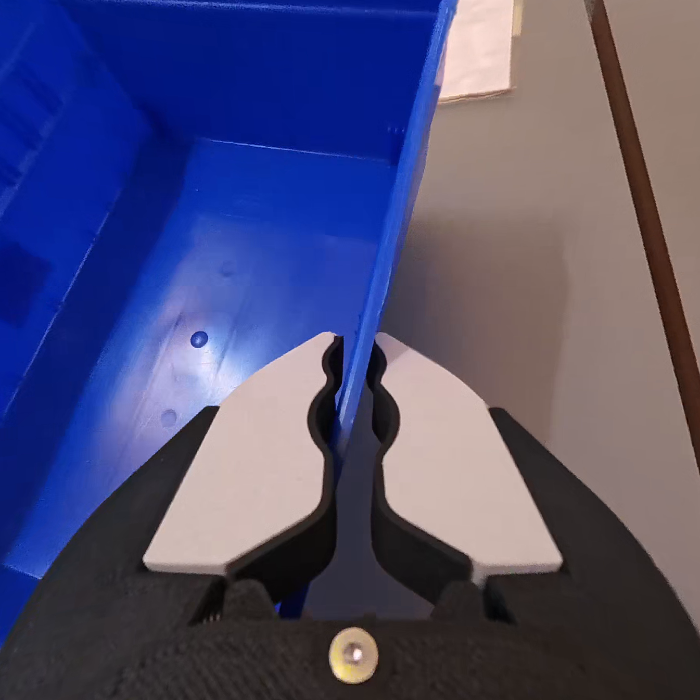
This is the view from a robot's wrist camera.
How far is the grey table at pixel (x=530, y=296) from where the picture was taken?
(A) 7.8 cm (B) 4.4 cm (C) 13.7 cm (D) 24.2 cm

D

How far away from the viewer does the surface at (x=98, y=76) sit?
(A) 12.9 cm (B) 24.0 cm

B

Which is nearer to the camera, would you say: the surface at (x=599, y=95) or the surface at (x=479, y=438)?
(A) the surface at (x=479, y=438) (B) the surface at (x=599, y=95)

A

